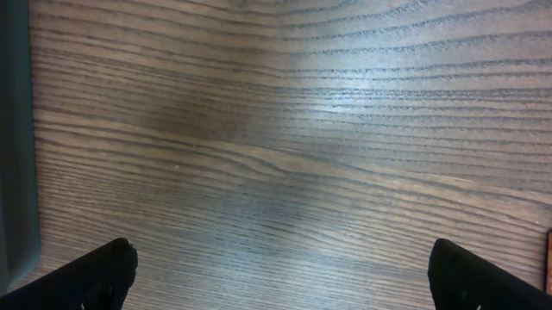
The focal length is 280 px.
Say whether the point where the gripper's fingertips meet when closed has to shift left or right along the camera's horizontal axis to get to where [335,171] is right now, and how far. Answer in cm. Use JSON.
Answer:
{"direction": "right", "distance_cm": 4.0}

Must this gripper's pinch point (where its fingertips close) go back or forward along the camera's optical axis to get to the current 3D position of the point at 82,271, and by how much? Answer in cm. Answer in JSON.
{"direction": "back", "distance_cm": 2.0}

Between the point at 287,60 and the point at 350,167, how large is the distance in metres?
0.08

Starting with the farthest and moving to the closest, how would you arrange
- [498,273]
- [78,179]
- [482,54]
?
1. [78,179]
2. [482,54]
3. [498,273]

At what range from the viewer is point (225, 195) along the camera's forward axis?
0.645ft

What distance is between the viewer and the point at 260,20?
0.550 feet

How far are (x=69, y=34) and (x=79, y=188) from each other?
104 mm

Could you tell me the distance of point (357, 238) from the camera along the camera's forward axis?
20.0 centimetres

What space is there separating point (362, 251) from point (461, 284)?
0.14m

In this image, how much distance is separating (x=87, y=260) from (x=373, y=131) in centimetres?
16.1

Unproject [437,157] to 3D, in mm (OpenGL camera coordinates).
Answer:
(106, -1, -183)

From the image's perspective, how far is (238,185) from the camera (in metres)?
0.19

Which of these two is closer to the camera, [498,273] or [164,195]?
[498,273]

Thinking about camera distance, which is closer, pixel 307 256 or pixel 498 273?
pixel 498 273

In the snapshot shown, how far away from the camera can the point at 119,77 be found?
18.0 cm

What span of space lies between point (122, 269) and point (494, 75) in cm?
21.8

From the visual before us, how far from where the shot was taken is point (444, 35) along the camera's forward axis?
165 mm

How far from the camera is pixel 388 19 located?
16.4cm

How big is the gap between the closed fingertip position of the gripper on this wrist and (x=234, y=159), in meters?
0.10

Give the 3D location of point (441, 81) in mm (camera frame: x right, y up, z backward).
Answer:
(101, 46, -171)

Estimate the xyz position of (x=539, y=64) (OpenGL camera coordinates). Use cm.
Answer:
(15.7, 5.5, -16.7)

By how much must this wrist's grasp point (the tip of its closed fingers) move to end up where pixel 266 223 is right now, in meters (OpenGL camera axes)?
(-0.006, -0.015, -0.105)

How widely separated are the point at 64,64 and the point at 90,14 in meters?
0.04

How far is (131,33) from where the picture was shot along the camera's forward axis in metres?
0.17

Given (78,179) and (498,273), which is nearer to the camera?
(498,273)

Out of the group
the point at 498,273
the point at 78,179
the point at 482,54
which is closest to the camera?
the point at 498,273

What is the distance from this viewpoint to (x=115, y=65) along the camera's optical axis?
178 millimetres
